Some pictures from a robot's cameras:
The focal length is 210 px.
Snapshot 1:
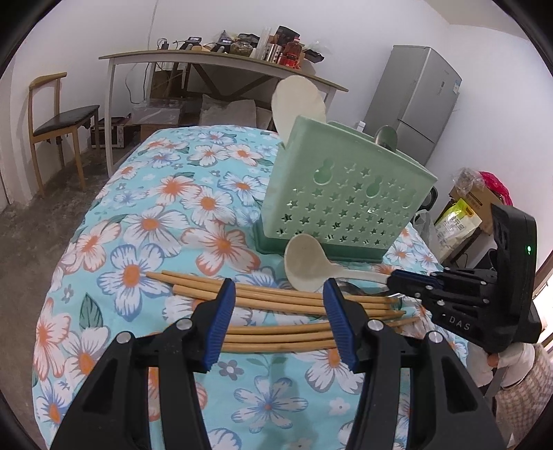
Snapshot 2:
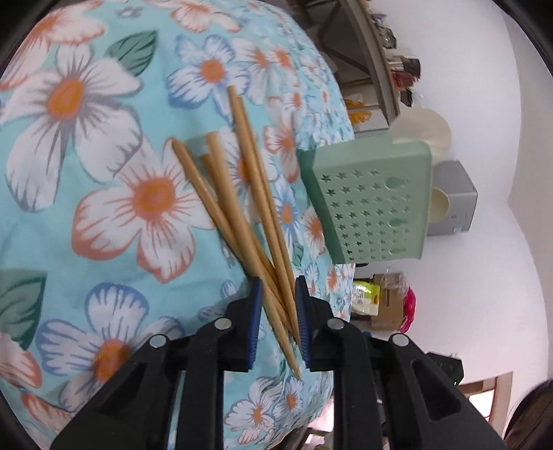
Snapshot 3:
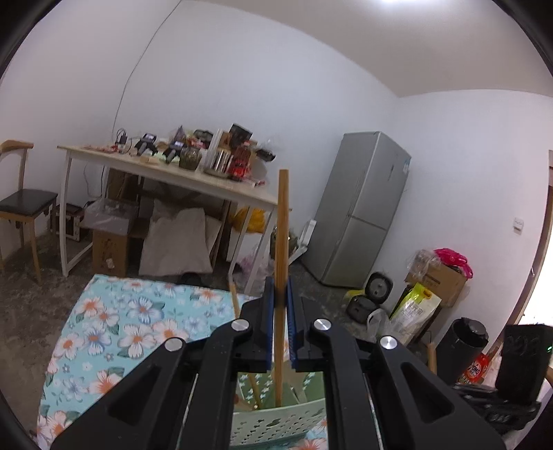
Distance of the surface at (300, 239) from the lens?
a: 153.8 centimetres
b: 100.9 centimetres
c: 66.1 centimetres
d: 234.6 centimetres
d
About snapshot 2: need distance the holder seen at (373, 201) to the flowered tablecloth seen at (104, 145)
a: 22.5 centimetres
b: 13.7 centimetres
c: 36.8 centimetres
a
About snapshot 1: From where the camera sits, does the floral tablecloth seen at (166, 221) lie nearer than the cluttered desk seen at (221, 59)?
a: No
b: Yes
b
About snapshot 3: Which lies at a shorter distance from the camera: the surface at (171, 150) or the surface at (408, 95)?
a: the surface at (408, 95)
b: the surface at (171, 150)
b
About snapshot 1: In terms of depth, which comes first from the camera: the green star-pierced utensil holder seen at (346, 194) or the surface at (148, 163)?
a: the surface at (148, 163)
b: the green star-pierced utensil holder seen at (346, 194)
b
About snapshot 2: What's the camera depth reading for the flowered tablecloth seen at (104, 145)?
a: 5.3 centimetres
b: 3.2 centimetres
a
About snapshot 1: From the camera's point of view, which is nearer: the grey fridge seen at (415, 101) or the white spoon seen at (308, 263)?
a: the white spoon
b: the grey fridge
a
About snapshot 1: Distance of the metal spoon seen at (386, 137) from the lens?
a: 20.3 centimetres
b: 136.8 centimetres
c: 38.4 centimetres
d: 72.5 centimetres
a
